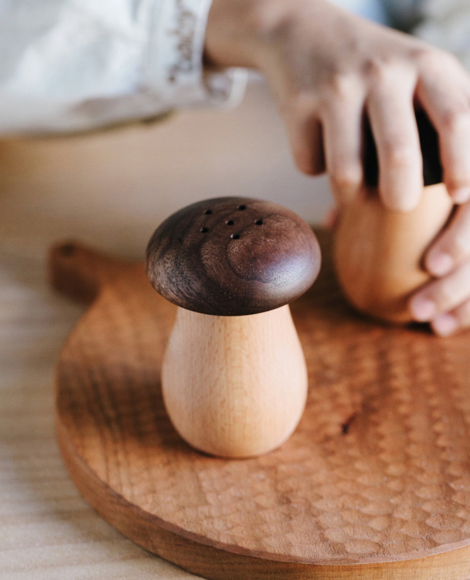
Question: What's the real length of the wooden mushroom toothpick holder located at (234, 322), longest dimension? Report lengths in cm. No need to be exact.
Answer: 8

Question: What's the real length of the dark walnut mushroom cap located at (233, 256), longest dimension? Report lengths in cm. No need to be exact.
Answer: 5

Question: Which is further into the scene, the light wood mushroom stem located at (235, 380) or the cutting board handle located at (80, 271)?
Answer: cutting board handle

Question: Is the width of the cutting board handle located at (80, 271) above 2cm?
Answer: yes

